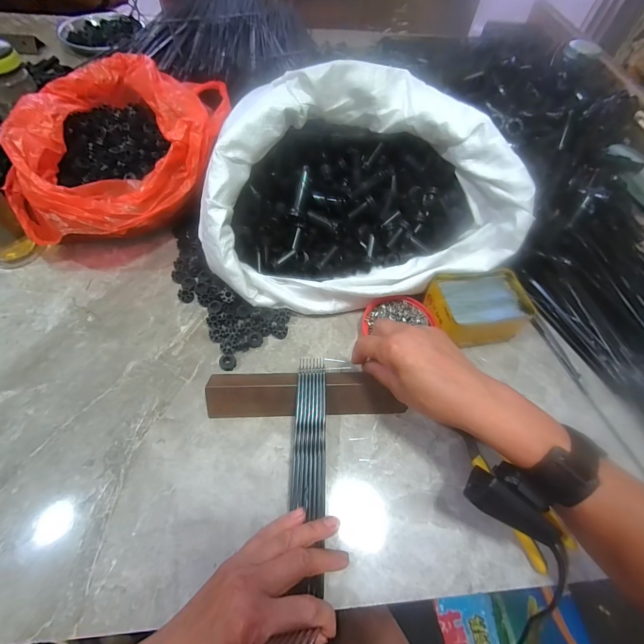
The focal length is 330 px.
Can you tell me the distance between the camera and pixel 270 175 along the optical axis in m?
0.432

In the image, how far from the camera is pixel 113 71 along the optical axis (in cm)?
49.4

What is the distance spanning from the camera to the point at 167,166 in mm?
425

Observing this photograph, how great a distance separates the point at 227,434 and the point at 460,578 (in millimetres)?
260

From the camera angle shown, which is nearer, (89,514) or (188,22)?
(89,514)

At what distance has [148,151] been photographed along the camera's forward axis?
1.571ft

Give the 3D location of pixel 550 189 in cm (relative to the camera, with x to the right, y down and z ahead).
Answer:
(34.7, -20.2, 50.4)

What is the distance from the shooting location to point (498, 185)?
0.376 metres

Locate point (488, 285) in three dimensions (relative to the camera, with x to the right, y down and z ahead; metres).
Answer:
(0.215, -0.047, 0.427)

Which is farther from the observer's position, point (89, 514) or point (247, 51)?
point (247, 51)

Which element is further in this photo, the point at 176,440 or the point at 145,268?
the point at 145,268

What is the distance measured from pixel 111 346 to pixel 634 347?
0.656 metres

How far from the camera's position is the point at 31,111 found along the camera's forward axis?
405mm

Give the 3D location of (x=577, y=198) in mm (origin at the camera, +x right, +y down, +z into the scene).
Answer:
(395, -191, 512)

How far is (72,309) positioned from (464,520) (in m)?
0.515

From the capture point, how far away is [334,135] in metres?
0.424

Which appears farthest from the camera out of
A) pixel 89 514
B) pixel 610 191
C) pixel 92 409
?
pixel 610 191

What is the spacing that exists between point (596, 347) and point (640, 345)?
0.058 m

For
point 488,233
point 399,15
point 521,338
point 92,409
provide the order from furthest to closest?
point 399,15, point 521,338, point 488,233, point 92,409

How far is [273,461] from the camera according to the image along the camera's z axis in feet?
1.128

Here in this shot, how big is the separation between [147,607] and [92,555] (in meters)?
0.067

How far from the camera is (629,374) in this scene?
1.347 ft

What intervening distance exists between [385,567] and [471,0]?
2.129 metres
